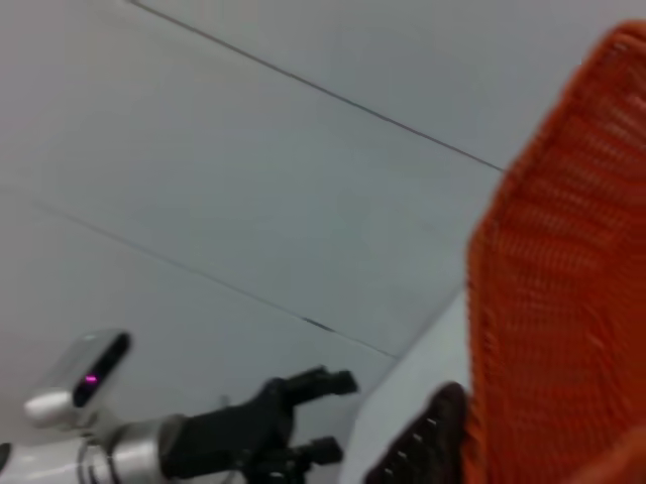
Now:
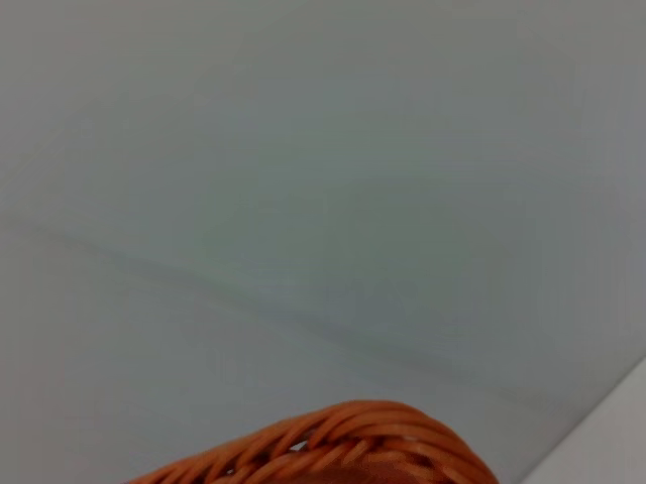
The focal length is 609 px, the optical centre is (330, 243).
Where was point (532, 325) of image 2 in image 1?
[525, 79]
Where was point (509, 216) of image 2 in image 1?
out of view
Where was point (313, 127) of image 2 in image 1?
out of view
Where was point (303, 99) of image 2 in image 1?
out of view
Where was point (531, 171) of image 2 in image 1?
out of view
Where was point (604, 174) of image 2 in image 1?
out of view
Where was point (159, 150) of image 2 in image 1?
out of view
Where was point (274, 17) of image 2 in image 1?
out of view
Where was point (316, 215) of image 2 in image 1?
out of view
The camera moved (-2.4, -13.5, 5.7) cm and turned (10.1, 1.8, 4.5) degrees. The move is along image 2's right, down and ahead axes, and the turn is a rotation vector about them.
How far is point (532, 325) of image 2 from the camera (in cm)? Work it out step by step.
Match in image 1: (525, 79)
Lens distortion: small
Without the rotation = (525, 79) rotated by (-10.1, -1.8, -4.5) degrees = (489, 178)
Disparity in y = 178 - 325 = -147 px
Pixels from centre = 178 - 243 = -65 px
Depth = (focal length · move down - pixels from centre · move ahead) / disparity = (609 · (-13.5) - (-65) · 5.7) / (-147) = (-8221.5 - (-370.5)) / (-147) = -7851 / (-147) = 53.4 cm
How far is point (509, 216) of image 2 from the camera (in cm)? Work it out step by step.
Match in image 1: out of view, so can't triangulate
Depth ≈ 47.0 cm
